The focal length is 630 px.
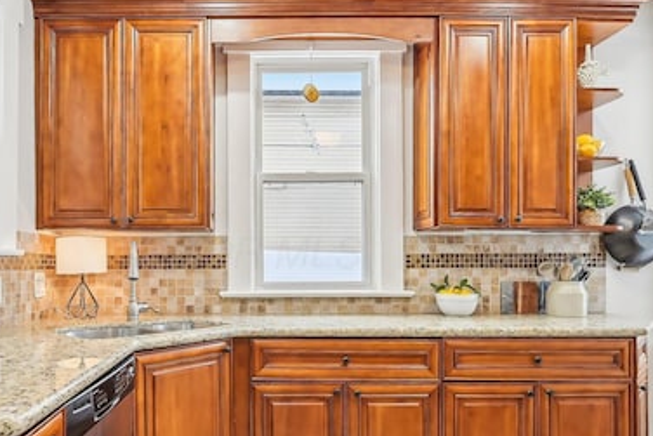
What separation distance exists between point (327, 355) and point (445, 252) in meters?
1.08

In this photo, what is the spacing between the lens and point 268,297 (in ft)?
10.9

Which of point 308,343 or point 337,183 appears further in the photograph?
point 337,183

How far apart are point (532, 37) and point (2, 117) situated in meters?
2.47

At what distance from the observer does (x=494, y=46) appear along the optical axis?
3181 mm

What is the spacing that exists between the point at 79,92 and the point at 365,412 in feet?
6.44

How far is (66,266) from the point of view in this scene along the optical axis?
284cm

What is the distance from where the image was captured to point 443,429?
273cm

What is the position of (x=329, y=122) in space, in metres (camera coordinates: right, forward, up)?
(0.00, 3.47, 0.51)

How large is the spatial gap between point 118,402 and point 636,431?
220 cm

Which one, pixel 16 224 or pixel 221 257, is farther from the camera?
pixel 221 257

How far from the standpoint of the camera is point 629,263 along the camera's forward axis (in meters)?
3.59

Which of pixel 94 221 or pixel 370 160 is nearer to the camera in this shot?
pixel 94 221

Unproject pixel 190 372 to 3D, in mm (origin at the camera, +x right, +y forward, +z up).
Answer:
(-537, 2414, -609)

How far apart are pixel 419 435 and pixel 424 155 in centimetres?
136

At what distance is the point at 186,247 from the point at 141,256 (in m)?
0.24

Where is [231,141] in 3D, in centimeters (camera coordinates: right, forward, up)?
(-51, 336, 41)

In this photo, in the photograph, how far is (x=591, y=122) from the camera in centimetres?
366

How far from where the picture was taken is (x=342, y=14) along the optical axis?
3111 millimetres

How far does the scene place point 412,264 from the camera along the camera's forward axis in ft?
11.3

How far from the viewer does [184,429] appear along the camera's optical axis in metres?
2.39
